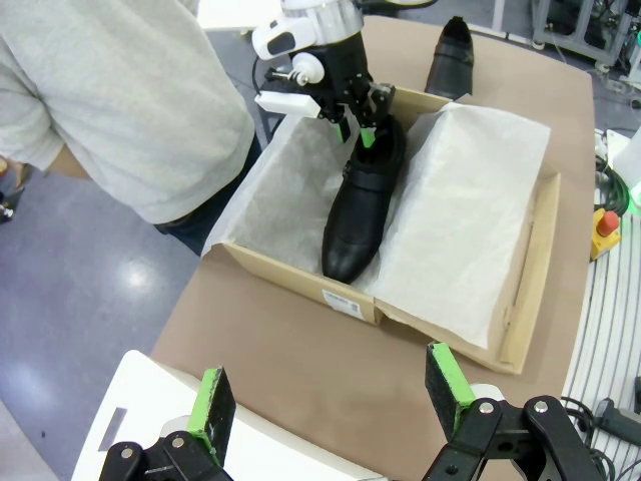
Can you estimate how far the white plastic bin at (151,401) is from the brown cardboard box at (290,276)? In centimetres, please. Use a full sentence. The 3D distance between the brown cardboard box at (290,276) and the white plastic bin at (151,401) comes to 30.2 centimetres.
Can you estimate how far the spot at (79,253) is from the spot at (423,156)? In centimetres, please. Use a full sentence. The 3D distance between the spot at (423,156) and the spot at (79,253) comes to 220.1 centimetres.
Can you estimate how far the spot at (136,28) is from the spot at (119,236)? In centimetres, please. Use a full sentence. The 3D distance between the spot at (119,236) and the spot at (136,28) comes to 175.3 centimetres.
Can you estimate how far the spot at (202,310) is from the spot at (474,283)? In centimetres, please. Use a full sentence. The 3D distance between the spot at (474,283) and the spot at (202,310) comes to 40.7 centimetres.
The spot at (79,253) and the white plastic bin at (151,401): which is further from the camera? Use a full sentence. Between the spot at (79,253) and the white plastic bin at (151,401), the more distant from the lens is the spot at (79,253).
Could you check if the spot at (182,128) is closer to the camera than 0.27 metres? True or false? false
